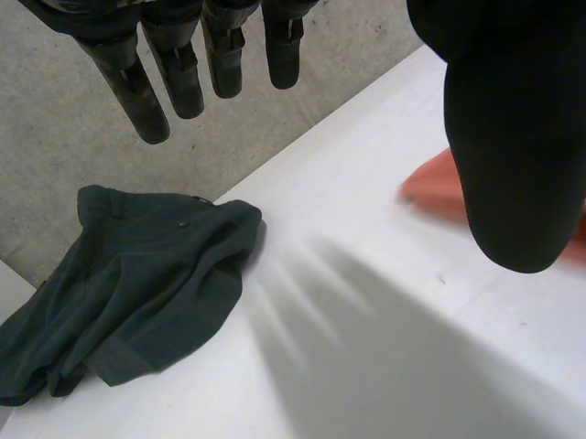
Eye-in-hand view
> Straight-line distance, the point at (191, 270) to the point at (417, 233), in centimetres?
Estimated: 18.8 cm.
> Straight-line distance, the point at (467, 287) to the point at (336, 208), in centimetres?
Estimated: 16.6 cm.
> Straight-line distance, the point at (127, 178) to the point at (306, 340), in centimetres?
Estimated: 51.4 cm.
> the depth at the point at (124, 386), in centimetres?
Depth: 29.7 cm.
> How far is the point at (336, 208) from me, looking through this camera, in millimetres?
About 335 mm from the camera.
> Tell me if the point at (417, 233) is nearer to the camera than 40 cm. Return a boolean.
true
